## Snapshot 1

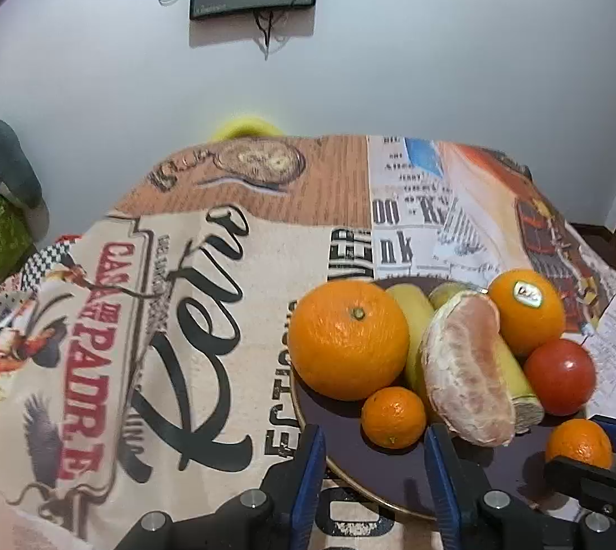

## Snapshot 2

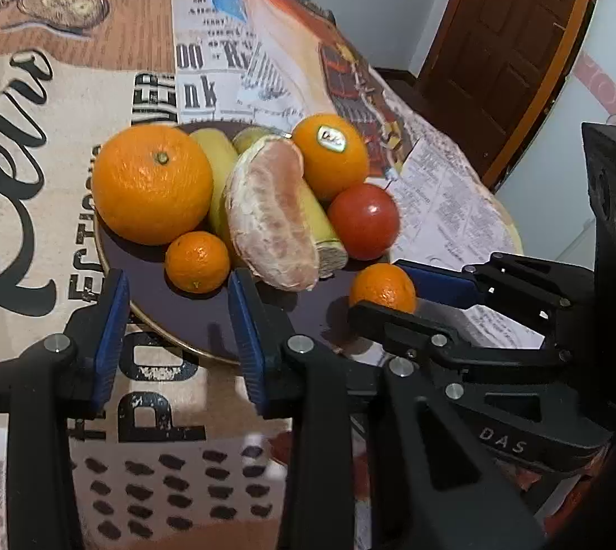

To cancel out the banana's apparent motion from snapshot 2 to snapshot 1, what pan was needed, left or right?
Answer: Right.
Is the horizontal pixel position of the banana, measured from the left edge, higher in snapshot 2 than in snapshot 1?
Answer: No.
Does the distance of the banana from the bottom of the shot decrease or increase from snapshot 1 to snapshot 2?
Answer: Increase.
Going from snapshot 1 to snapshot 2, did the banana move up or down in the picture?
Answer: Up.
